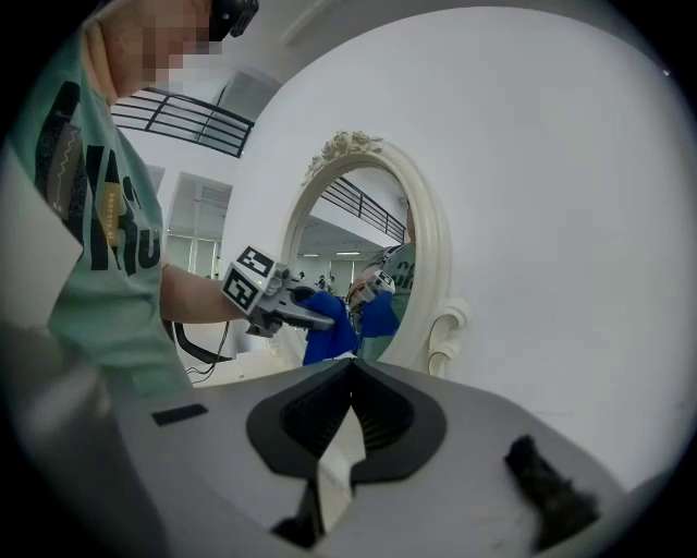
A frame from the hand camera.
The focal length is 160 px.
Input: So how far away from us is point (381, 159) in this picture (mm)? Number only.
Output: 304
Input: So how far away from us is the cloth at (323, 329) in this picture (mm)? Number only.
Output: 261
Input: So how far away from us is point (236, 206) in this picture (mm)? Number only.
Output: 1428
Input: So how far away from us is point (334, 308) in this picture (mm)? Number only.
Output: 270
Input: So how far away from us is point (428, 267) in this picture (mm)? Number only.
Output: 238
Input: So how far away from us is point (305, 207) in this picture (mm)? Number only.
Output: 526
